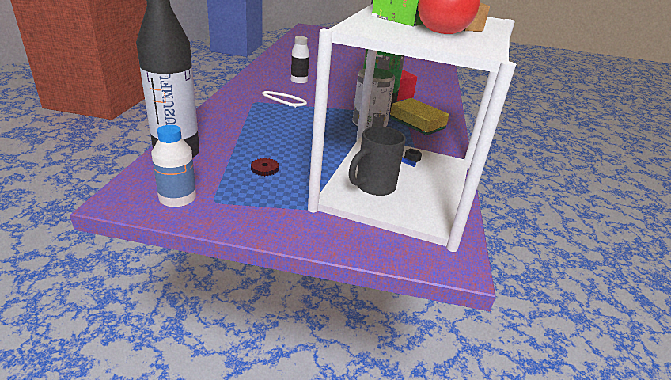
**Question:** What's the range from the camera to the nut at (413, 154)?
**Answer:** 77.4 cm.

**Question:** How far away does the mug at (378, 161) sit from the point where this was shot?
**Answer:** 64.6 cm.

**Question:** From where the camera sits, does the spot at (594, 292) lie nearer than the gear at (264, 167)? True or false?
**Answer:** False.

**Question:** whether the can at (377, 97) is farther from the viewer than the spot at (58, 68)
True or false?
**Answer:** False.

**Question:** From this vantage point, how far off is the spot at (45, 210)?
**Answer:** 171.0 cm.

